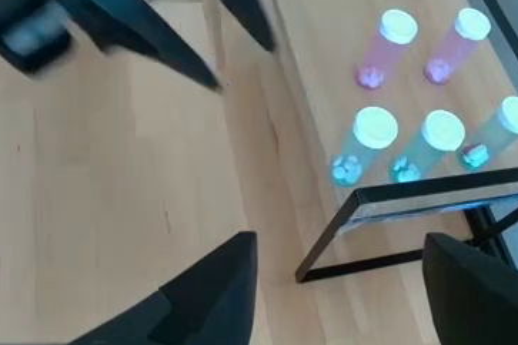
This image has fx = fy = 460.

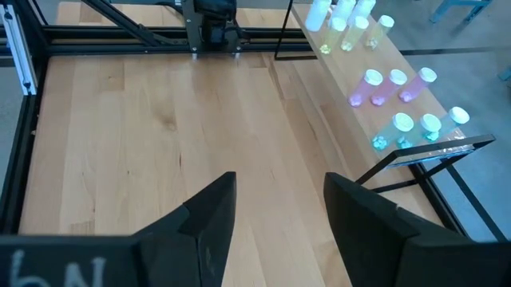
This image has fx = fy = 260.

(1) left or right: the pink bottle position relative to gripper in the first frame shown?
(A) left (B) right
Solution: B
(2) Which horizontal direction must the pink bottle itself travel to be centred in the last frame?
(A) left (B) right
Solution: A
